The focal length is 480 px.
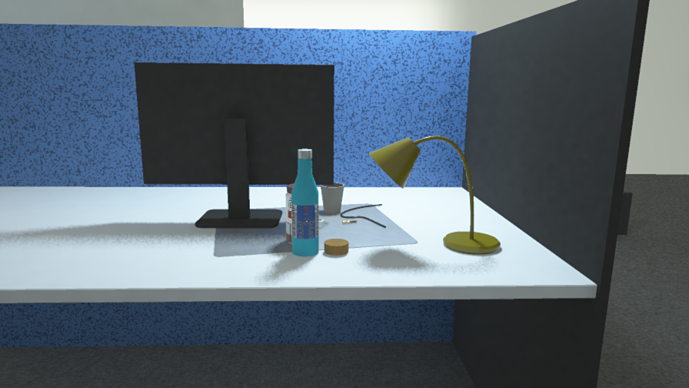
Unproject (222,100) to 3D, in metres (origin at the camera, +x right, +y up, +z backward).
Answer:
(-0.321, 0.246, -1.273)

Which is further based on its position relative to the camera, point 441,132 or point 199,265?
point 441,132

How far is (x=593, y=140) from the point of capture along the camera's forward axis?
0.94m

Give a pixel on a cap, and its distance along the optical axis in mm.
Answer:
(336, 246), 1065 mm

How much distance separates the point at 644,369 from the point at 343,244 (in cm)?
142.5

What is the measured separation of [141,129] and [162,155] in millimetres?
86

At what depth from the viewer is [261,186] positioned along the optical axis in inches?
70.80

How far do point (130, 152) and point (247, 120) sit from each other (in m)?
0.70

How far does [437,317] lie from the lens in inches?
76.54

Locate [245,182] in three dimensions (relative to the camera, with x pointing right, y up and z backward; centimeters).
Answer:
(-26.5, 3.2, -129.5)

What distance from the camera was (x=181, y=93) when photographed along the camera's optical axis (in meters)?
1.27

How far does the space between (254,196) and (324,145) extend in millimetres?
443

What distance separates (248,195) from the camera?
131.5 cm

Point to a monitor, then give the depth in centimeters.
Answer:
(234,129), 126.4 centimeters

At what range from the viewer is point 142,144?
1.29 meters

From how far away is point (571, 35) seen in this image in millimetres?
1024

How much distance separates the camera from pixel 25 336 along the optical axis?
1885mm

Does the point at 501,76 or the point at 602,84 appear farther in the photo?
the point at 501,76

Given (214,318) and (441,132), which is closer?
(441,132)

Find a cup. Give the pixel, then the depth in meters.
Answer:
(332, 197), 1.406 meters
